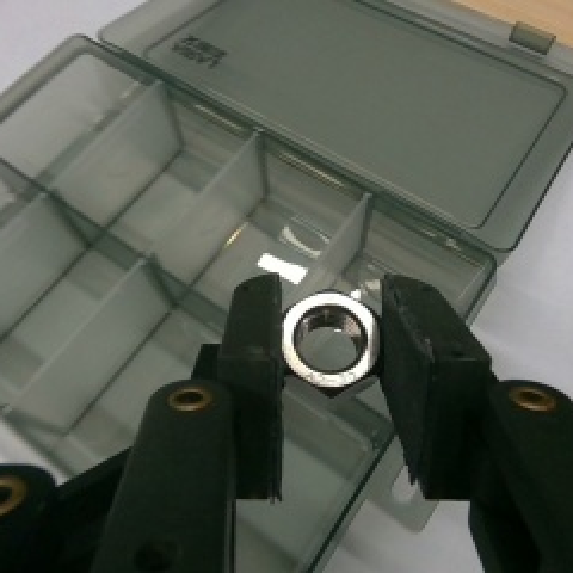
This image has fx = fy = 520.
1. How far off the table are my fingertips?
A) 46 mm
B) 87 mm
B)
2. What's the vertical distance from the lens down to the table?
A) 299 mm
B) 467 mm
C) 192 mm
C)
